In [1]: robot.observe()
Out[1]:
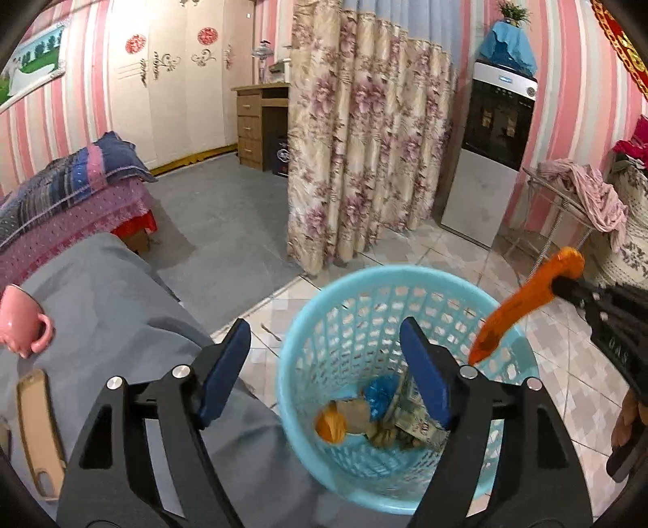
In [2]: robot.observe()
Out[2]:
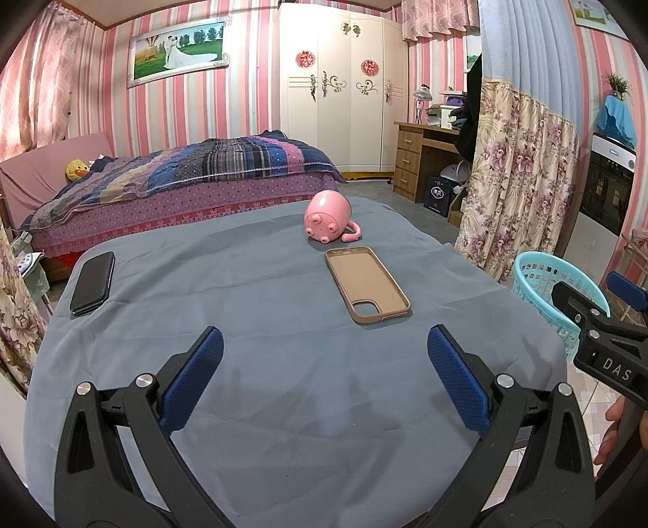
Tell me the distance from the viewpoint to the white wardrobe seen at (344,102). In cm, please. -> 236.3
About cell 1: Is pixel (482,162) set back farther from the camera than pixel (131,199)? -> Yes
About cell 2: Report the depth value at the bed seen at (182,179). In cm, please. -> 106.5
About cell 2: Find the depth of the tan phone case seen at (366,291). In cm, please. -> 31.7
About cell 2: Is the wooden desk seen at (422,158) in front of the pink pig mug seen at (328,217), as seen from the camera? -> No
